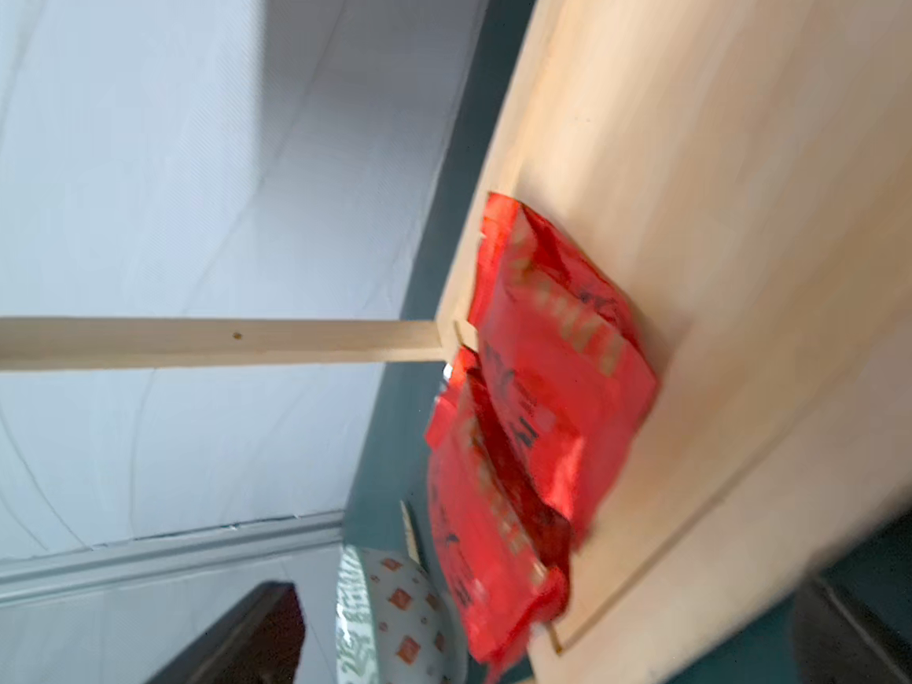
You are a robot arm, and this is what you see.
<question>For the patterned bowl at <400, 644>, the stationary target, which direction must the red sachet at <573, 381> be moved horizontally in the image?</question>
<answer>left</answer>
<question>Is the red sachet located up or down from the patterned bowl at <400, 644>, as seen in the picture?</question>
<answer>up</answer>
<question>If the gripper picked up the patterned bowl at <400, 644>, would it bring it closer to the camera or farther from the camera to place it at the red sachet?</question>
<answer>closer</answer>
